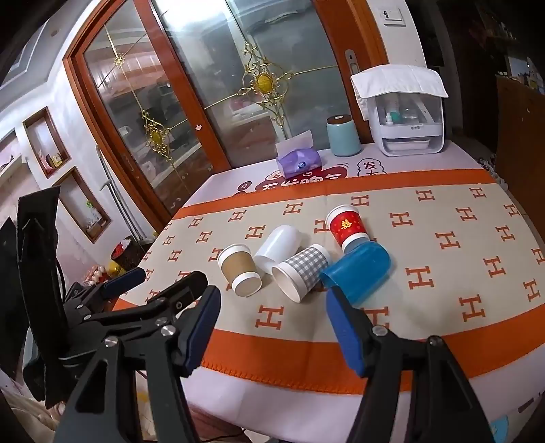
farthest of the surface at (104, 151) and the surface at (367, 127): The surface at (104, 151)
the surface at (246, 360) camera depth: 11.2 inches
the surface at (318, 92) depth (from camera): 25.5 inches
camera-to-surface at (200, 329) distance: 3.4 inches
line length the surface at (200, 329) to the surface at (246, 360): 9.9 inches
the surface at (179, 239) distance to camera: 24.9 inches
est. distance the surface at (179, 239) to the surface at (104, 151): 40.8 inches
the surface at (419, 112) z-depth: 17.2 inches
